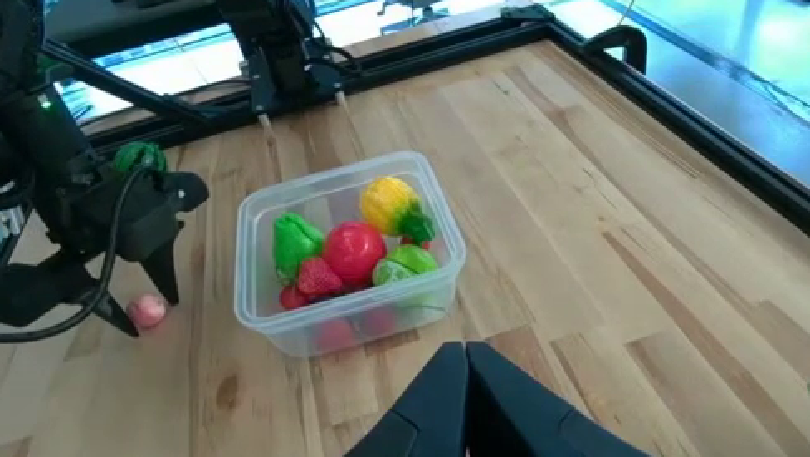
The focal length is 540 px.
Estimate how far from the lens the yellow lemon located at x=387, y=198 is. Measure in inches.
I'd estimate 17.9 in.

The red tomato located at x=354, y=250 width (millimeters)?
47 mm or so.

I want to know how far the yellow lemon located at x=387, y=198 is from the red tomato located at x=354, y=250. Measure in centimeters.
approx 5.6 cm

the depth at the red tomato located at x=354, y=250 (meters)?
It's 0.431 m away.

